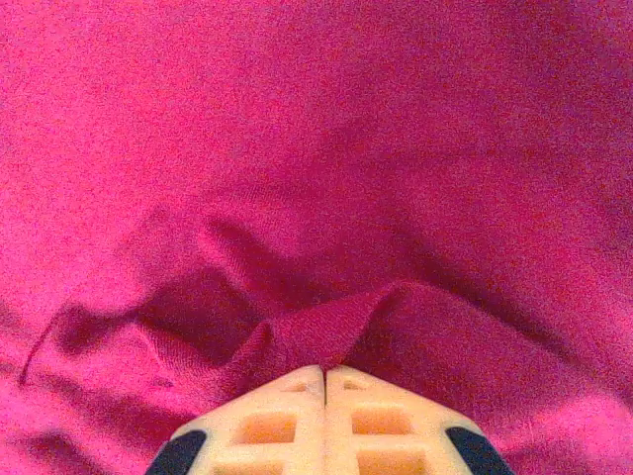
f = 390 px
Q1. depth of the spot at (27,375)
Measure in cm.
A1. 11.9 cm.

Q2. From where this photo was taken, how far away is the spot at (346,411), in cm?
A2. 6.9 cm.

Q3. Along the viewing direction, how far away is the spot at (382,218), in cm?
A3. 11.1 cm.

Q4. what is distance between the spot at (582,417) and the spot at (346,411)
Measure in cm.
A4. 7.9 cm.

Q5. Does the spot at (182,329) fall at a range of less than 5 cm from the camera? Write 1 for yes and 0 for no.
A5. 0

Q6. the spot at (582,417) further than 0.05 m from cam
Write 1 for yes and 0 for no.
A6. 1

